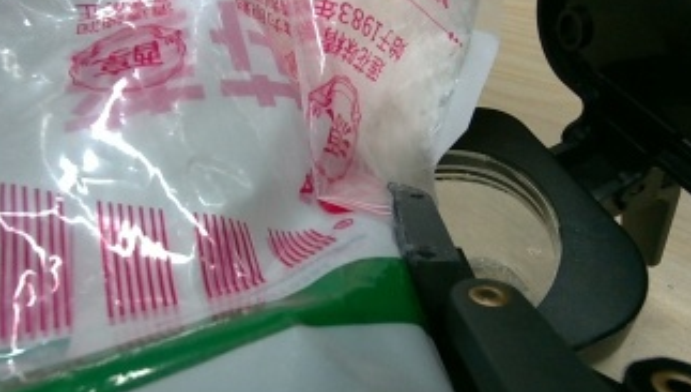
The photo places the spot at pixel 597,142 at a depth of 11.4 cm.
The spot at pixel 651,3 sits 9.0 cm from the camera.
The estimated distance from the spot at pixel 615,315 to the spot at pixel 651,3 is 6.1 cm.
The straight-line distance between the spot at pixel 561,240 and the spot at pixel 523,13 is 23.1 cm.
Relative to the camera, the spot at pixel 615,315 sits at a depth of 8.9 cm.
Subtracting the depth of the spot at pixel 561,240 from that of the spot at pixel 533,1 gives 19.0 cm.
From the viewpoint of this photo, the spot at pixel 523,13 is 28.6 cm away.
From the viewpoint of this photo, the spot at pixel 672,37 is 8.8 cm away.
